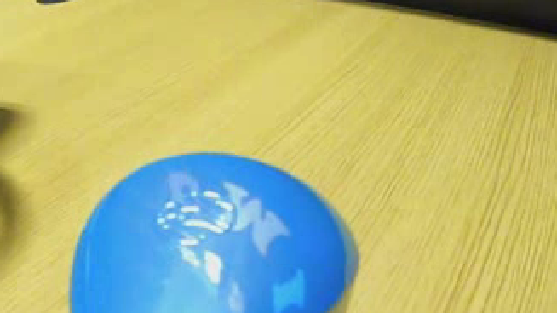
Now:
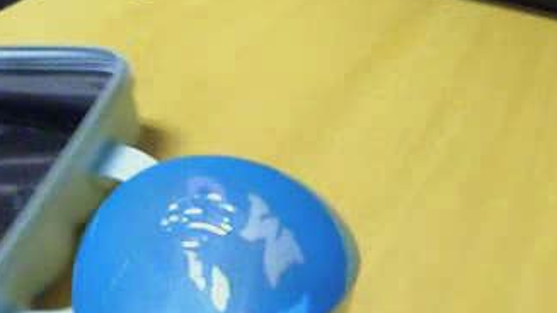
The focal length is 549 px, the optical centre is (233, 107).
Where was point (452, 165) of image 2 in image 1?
[303, 148]
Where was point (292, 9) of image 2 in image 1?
[184, 14]
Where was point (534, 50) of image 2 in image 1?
[433, 47]
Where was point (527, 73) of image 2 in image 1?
[418, 66]
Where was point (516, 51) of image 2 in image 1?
[412, 48]
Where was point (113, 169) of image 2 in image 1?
out of view
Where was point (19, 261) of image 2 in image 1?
out of view
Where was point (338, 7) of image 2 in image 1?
[231, 12]
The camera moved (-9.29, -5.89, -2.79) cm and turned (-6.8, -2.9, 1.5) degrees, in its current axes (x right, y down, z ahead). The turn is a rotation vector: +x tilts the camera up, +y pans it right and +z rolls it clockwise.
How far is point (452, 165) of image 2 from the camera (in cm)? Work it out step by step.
Same point in image 1: (303, 148)
Lens distortion: too large to triangulate
Estimated depth ≈ 36.2 cm
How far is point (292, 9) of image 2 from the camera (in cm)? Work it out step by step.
Same point in image 1: (184, 14)
Lens distortion: too large to triangulate
Estimated depth ≈ 60.3 cm
